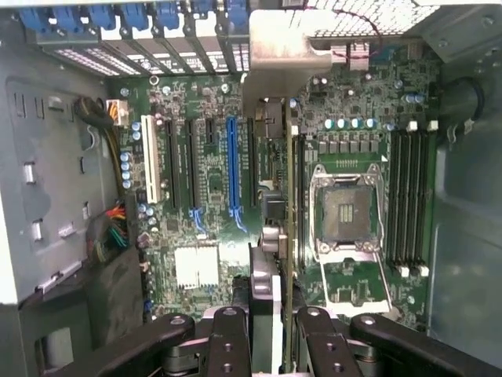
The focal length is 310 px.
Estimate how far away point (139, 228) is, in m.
0.32
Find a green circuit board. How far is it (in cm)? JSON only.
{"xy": [346, 94], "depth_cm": 30.1}
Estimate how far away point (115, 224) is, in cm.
28.9
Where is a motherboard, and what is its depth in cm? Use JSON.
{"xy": [201, 168], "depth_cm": 31.4}
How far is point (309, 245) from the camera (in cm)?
32.4
